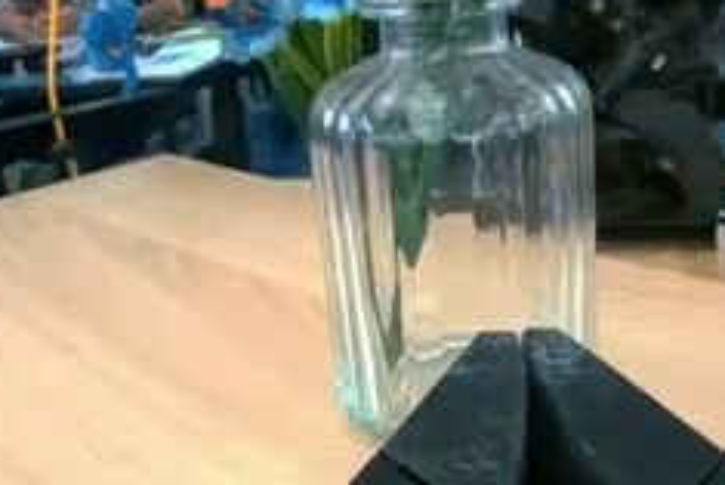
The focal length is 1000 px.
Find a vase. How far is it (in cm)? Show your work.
Position in the image: (448, 122)
Opposite edges: (321, 219), (594, 189)
Span in pixels = √((594 − 321)² + (219 − 189)²) = 275 px
Actual span ≈ 6.0 cm
Depth = focal length × actual span / span in pixels = 1000 × 6.0 / 275 = 21.8 cm
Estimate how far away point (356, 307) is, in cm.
22.3
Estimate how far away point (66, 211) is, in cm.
42.0
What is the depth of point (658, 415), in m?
0.081
